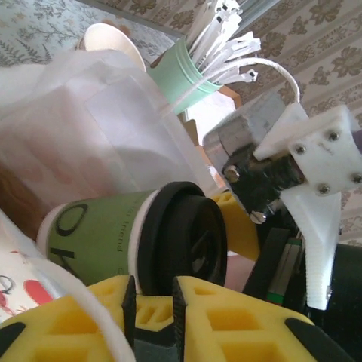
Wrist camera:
how far left or right do the fingers have to go to be in line with the takeout coffee seen at (102, 240) Answer: The off-center distance of the takeout coffee seen at (102, 240) from the gripper centerline is 1.1 in to the left.
Quick check: fingertips to the takeout coffee seen at (102, 240), along the approach axis, how far? Answer: The takeout coffee seen at (102, 240) lies ahead of the gripper tips, along the gripper axis, by 2.6 in.
